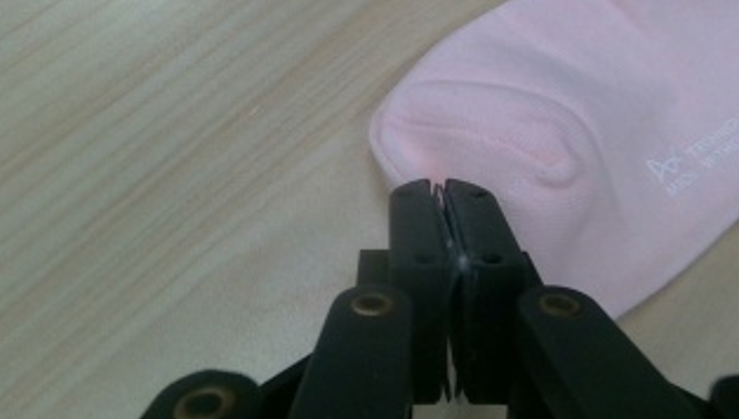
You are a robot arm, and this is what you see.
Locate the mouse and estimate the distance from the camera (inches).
no mouse in this image

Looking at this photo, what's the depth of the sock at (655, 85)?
~4.9 inches

